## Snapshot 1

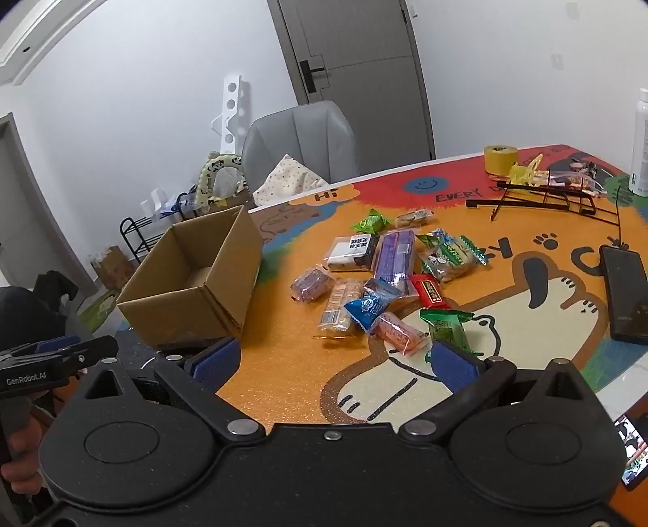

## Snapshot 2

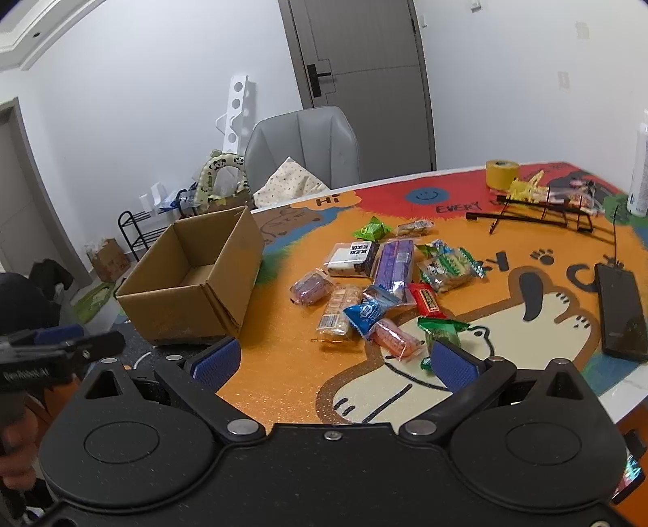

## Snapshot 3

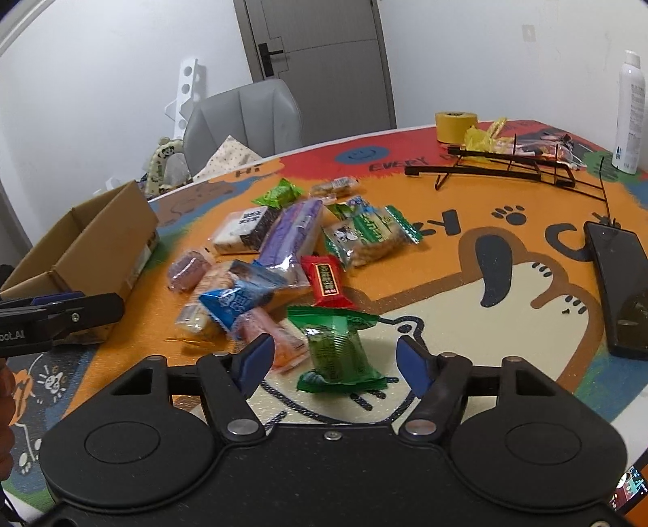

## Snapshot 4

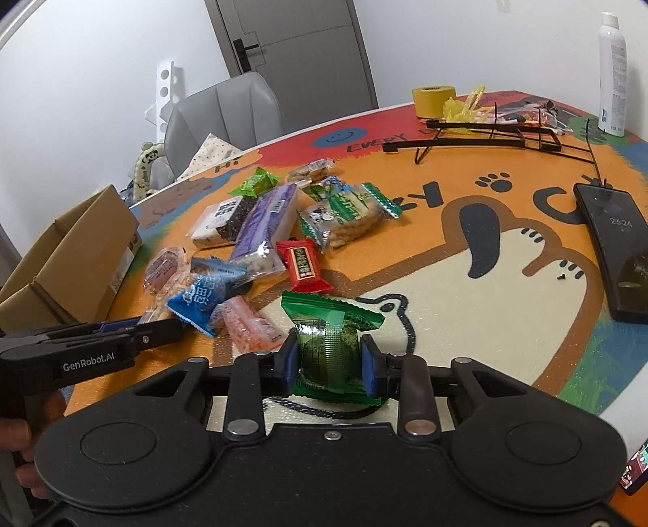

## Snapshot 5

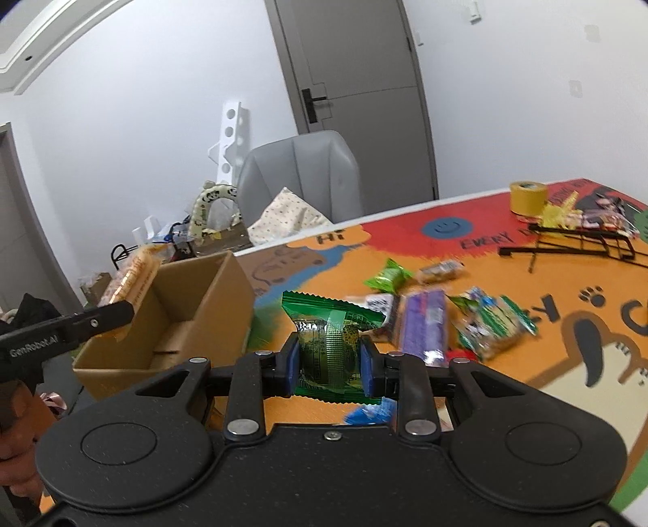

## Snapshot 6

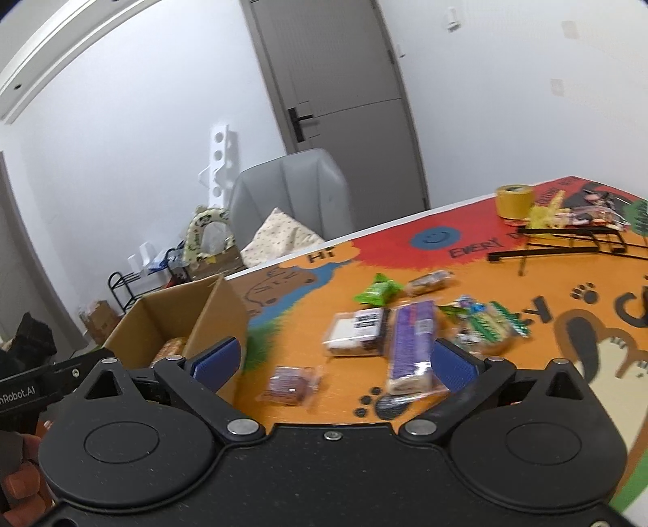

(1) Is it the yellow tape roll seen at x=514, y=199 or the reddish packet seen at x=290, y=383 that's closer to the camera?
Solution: The reddish packet
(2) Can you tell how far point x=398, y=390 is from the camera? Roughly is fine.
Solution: Around 0.26 meters
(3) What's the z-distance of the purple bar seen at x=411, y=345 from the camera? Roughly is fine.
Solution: Around 0.28 meters
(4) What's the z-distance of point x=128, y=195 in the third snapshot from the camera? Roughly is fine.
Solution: Around 0.31 meters
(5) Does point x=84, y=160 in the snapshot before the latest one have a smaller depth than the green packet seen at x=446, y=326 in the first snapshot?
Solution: No
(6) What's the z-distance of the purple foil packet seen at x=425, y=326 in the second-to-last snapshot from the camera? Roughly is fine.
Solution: Around 0.28 meters
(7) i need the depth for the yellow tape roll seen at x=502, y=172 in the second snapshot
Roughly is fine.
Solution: Around 0.55 meters
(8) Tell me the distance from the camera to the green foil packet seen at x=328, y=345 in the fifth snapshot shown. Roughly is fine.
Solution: Around 0.12 meters
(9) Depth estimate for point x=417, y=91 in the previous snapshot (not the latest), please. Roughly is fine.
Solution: Around 1.72 meters
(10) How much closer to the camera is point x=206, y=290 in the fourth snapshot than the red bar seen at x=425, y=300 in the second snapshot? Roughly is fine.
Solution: 0.13 meters
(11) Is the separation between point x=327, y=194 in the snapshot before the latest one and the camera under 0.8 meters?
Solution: No
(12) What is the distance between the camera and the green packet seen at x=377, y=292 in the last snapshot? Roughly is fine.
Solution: Around 0.38 meters
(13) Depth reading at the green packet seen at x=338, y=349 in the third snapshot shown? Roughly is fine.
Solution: Around 0.16 meters
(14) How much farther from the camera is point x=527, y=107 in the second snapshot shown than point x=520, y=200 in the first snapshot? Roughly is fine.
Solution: 0.40 meters
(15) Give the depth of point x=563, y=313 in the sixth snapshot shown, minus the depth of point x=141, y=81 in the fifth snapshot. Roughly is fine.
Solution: -1.21 meters
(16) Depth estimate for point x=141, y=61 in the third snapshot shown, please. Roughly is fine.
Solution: Around 1.34 meters
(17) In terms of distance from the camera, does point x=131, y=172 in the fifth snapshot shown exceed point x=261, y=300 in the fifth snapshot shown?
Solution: Yes
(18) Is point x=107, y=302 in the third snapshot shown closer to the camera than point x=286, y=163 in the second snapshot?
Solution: Yes
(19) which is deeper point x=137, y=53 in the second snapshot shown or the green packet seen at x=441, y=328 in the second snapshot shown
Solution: Point x=137, y=53 in the second snapshot shown
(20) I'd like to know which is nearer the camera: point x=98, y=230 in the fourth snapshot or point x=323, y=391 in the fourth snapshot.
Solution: Point x=323, y=391 in the fourth snapshot
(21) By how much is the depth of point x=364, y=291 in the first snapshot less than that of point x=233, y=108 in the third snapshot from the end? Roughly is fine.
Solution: 0.61 meters
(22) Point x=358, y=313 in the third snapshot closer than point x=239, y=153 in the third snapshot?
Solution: Yes
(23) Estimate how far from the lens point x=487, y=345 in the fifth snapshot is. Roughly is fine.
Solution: Around 0.26 meters
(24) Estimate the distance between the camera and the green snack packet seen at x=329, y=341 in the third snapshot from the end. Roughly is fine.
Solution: Around 0.12 meters
